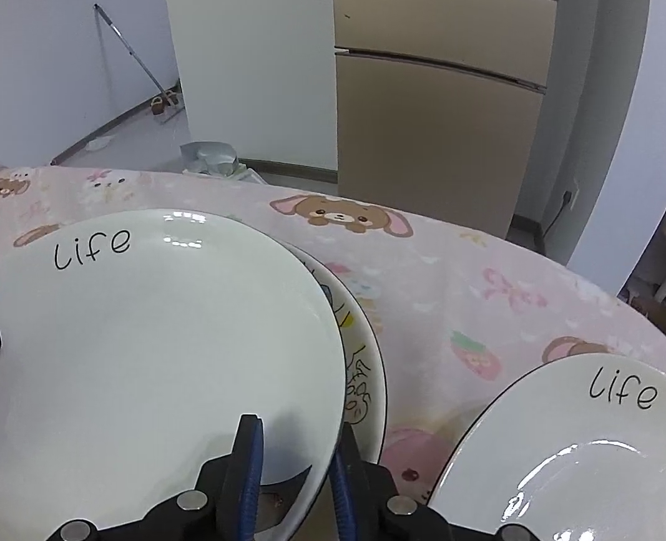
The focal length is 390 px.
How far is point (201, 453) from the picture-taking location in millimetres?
126

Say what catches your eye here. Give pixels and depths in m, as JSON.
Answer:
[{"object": "cartoon-cat plate", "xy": [358, 365], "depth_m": 0.145}]

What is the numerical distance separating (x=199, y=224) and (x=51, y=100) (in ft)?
9.274

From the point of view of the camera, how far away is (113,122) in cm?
256.8

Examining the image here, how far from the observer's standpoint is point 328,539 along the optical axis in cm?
9.0

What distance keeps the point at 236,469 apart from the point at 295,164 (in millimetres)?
1799

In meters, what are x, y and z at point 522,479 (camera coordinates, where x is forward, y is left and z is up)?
(0.131, -0.084, -0.084)

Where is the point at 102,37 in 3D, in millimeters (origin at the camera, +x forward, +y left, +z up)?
(2132, 1633, 1873)

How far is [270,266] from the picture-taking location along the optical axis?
6.49 inches

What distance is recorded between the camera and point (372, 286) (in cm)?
21.6

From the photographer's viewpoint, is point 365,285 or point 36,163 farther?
point 36,163

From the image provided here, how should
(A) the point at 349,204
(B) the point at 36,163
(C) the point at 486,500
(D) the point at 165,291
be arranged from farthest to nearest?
(B) the point at 36,163 → (A) the point at 349,204 → (D) the point at 165,291 → (C) the point at 486,500

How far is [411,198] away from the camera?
1090 millimetres

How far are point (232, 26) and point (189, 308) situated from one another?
64.95 inches

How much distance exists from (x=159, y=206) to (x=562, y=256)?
126.2 cm

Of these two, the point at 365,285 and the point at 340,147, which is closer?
the point at 365,285

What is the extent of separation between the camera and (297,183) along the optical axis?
5.763ft

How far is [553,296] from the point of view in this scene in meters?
0.219
